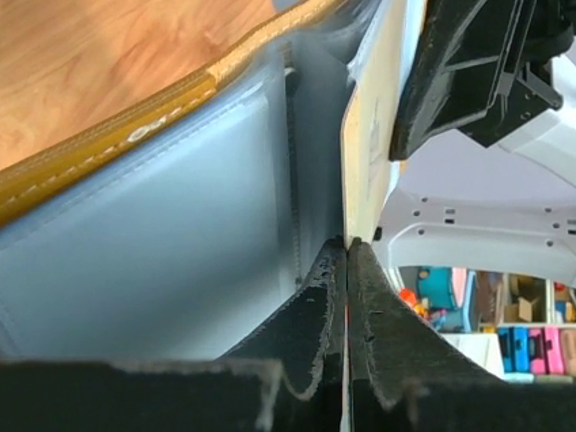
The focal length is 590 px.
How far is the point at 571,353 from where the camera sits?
3.93 metres

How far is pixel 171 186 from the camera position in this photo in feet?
0.33

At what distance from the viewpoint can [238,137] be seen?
4.32 inches

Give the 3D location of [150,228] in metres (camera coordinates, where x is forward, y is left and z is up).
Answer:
(0.101, 0.023, -0.002)

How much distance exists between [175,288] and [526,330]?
443.2 centimetres

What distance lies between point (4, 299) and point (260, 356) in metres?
0.04

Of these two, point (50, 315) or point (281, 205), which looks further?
point (281, 205)

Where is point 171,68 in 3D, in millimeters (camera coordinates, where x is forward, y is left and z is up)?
(530, 102, 132)

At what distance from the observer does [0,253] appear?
0.08 metres

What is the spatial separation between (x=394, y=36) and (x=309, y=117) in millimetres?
38

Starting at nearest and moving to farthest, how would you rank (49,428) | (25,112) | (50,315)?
1. (49,428)
2. (50,315)
3. (25,112)

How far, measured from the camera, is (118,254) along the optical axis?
0.10 metres

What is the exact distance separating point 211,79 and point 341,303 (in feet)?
0.14

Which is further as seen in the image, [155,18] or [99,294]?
[155,18]

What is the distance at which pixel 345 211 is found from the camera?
0.435ft

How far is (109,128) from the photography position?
9.1 cm

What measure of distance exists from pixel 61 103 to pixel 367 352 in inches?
15.45

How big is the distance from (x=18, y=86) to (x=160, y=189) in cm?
33.8

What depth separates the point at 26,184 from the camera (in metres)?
0.08

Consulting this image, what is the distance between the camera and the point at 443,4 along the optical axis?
186 mm

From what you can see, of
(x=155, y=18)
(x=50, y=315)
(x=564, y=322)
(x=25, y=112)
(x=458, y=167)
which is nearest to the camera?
(x=50, y=315)

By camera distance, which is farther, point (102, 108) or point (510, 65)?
point (102, 108)

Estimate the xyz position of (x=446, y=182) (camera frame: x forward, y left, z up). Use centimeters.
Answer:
(85.3, -23.6, 4.9)
